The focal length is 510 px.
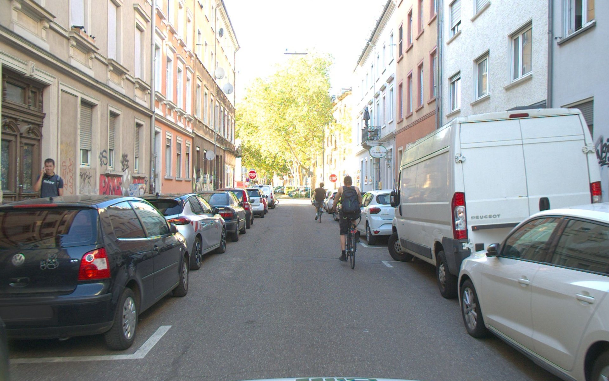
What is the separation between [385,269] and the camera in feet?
33.7

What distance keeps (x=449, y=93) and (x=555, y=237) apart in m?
16.6

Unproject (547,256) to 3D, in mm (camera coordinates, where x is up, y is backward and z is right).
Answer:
(-540, -4184, 1947)

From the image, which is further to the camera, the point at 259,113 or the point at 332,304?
the point at 259,113

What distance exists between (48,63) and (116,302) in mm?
9391

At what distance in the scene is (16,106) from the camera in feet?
36.4

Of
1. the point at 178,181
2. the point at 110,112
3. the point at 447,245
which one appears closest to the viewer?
the point at 447,245

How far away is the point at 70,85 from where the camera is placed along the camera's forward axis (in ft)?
43.7

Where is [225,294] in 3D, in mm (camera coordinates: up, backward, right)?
(-1509, -7563, -1245)

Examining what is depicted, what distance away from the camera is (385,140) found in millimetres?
33592

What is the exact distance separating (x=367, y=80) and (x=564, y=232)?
40.2m

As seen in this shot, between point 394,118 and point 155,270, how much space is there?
2641 centimetres

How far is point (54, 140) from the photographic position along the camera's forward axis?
12.5 metres

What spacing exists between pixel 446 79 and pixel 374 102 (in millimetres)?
18094

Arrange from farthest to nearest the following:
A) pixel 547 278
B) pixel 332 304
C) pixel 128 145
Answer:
pixel 128 145
pixel 332 304
pixel 547 278

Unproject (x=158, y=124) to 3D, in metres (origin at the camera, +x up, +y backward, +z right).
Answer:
(2.59, -22.15, -6.52)

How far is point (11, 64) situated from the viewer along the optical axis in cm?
1059

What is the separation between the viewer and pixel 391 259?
11.9 meters

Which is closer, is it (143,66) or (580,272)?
(580,272)

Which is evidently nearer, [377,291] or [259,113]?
[377,291]

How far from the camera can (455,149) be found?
6.91 m

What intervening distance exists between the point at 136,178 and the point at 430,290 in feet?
45.6

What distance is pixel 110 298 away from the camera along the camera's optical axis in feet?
15.2
